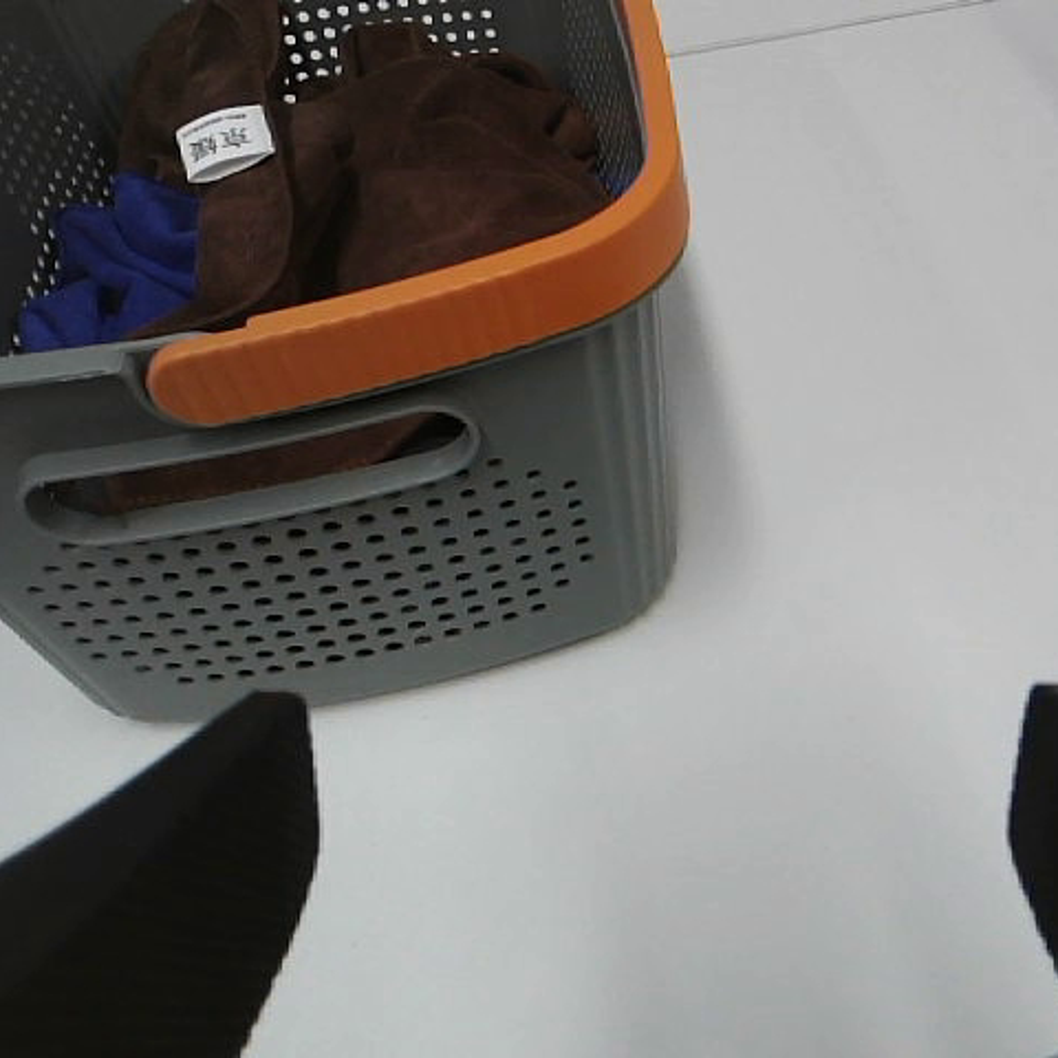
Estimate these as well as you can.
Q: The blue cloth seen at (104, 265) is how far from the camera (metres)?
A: Approximately 0.456 m.
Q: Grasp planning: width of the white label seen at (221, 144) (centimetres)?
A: About 3.4 cm across.
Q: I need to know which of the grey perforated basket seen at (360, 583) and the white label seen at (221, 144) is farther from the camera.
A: The white label is further away.
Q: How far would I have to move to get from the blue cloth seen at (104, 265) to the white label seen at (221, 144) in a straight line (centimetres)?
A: Roughly 8.7 cm in a straight line.
